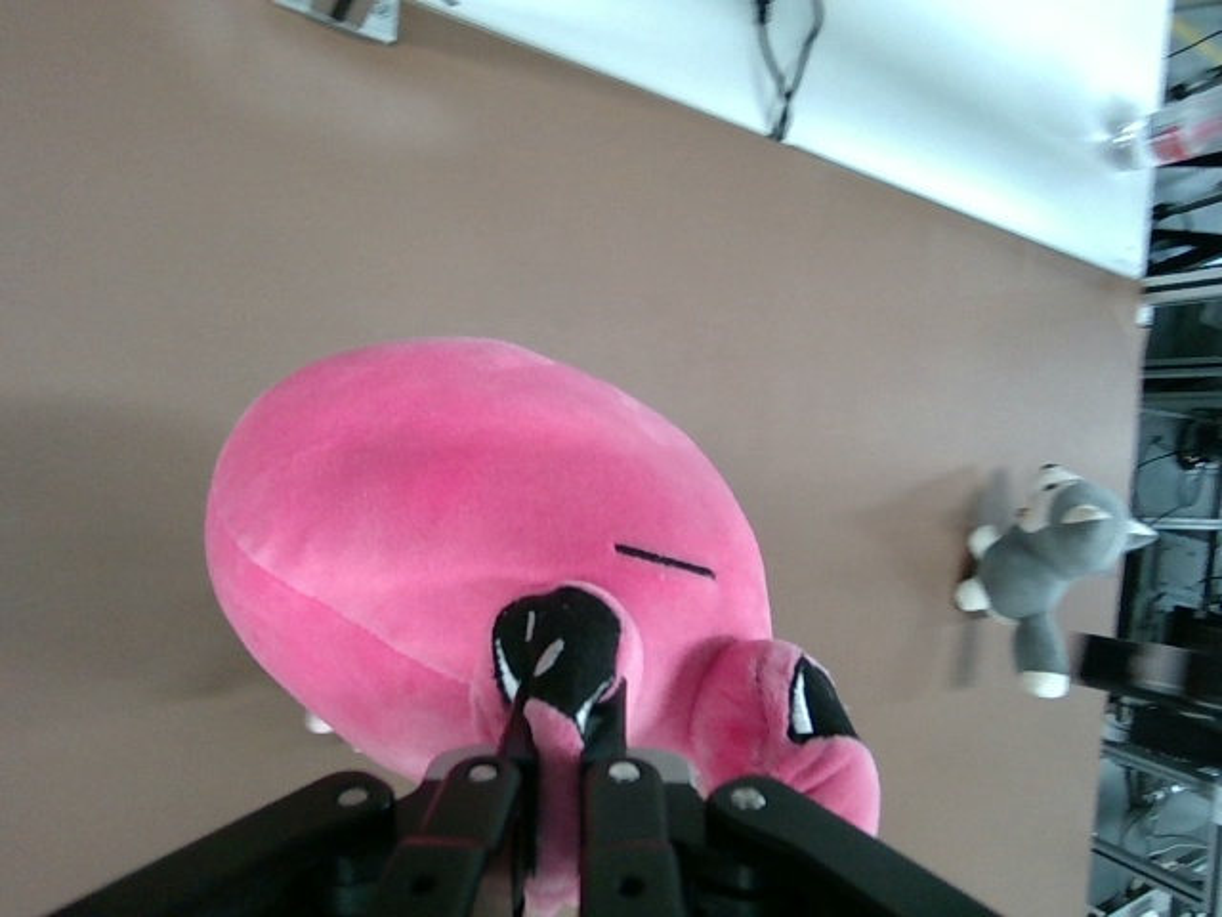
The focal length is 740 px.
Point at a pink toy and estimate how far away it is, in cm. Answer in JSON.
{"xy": [451, 520], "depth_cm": 17.7}
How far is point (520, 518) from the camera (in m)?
0.178
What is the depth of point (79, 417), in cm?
45.3
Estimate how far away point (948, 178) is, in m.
0.871
